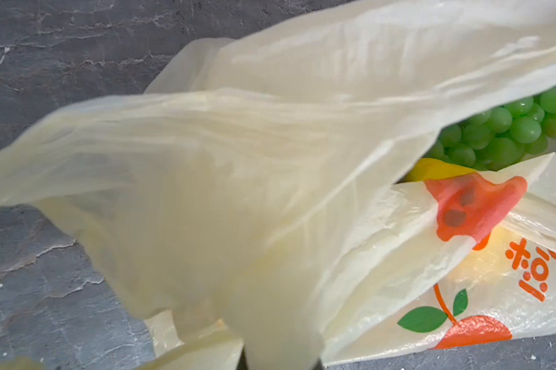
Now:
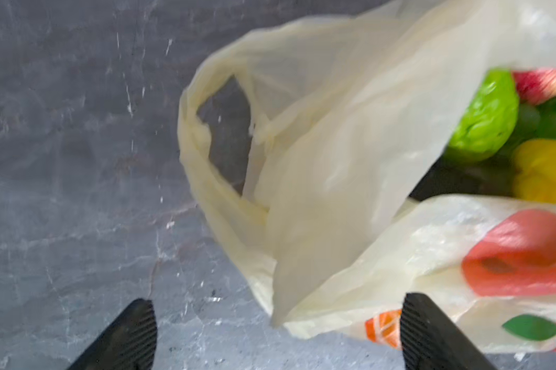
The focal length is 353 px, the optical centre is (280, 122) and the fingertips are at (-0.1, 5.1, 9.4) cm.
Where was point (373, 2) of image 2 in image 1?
[262, 22]
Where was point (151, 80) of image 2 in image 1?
out of view
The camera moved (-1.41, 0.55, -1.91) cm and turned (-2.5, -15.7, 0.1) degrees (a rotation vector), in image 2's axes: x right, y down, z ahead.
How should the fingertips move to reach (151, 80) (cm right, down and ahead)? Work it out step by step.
In image 1: out of view, so can't triangulate
Depth by eye: about 21.7 cm
Right of the camera: about -7.9 cm
Down from the camera: about -2.4 cm
From the fingertips = (right, down, depth) - fingertips = (-7.9, -2.4, 21.7) - (-0.1, 5.1, 9.4) = (-7.8, -7.5, 12.3) cm
Would the fingertips close on that exact spot? no
